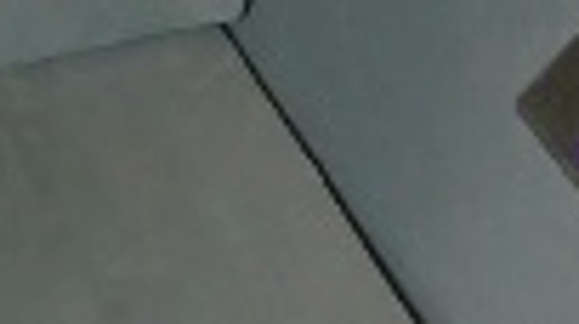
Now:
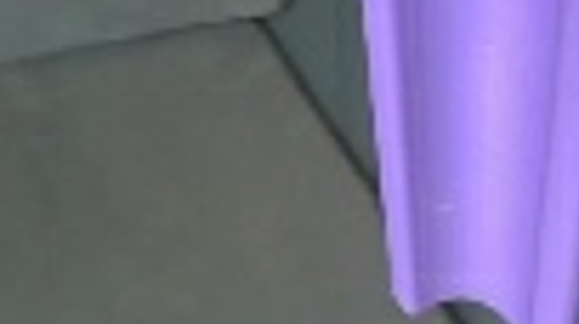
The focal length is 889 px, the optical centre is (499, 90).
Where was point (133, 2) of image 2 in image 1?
[113, 14]
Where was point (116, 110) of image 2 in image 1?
[101, 107]
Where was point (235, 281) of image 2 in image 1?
[204, 250]
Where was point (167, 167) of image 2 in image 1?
[145, 155]
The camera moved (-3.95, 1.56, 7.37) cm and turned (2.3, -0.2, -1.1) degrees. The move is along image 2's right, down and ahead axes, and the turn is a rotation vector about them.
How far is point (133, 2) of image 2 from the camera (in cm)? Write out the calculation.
In image 1: (113, 14)
Lens distortion: small, but non-square pixels can throw off triangulation
Depth by eye ≈ 43.6 cm
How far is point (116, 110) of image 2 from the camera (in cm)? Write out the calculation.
In image 1: (101, 107)
Lens distortion: small
Corrected for the turn = (101, 107) rotated by (-2.3, 0.2, 1.1) degrees = (104, 135)
Parallax in y = 135 - 110 = 25 px
Pixels from centre = 135 - 90 = 45 px
Depth = (focal length * move down - pixels from centre * move ahead) / parallax = (889 * 1.56 - 45 * 7.37) / 25 = (1386.84 - 331.65) / 25 = 1055.19 / 25 = 42.2 cm
